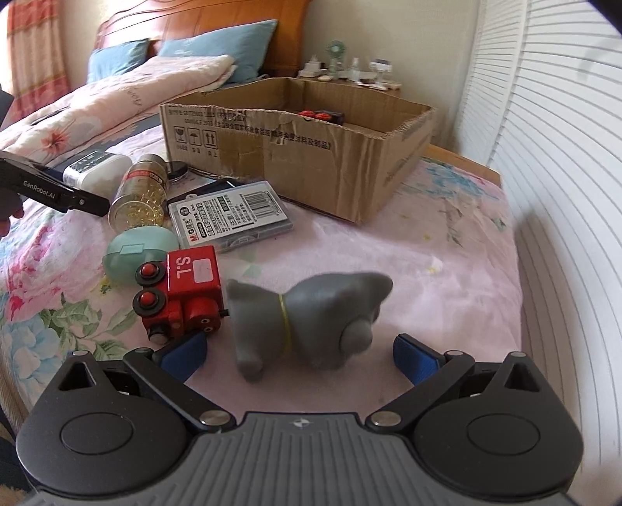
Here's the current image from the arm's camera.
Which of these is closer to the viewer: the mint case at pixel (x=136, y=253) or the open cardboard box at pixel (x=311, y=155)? the mint case
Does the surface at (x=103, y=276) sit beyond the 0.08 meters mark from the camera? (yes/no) yes
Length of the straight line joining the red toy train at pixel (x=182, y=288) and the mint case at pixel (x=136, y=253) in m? 0.057 meters
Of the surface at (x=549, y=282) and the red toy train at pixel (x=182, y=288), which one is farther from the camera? the surface at (x=549, y=282)
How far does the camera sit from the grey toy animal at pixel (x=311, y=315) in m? 0.116 meters
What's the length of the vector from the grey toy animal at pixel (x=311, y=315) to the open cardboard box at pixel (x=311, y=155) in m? 0.134 meters
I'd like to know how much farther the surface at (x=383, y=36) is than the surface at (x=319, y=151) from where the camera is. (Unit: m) 0.853 meters
